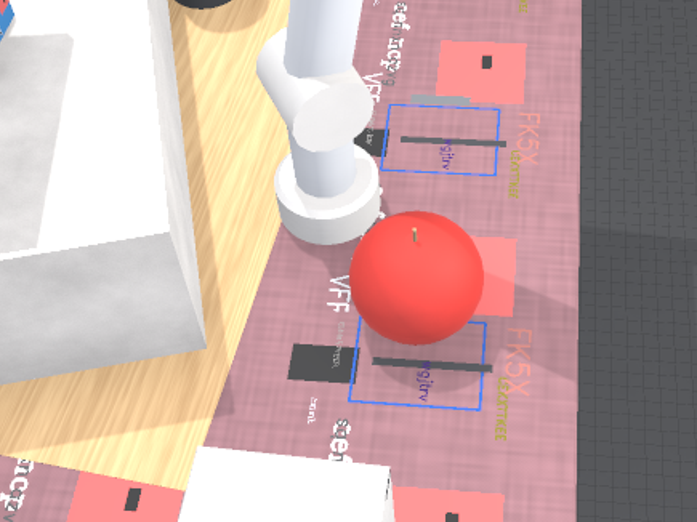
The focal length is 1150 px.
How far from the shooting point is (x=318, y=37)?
0.647 m

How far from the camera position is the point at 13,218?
0.800 meters

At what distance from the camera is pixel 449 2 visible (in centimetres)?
90.7

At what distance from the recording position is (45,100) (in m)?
0.867

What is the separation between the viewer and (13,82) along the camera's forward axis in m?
0.881

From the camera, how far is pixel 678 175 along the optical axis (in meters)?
1.714

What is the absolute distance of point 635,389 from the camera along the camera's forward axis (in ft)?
4.927
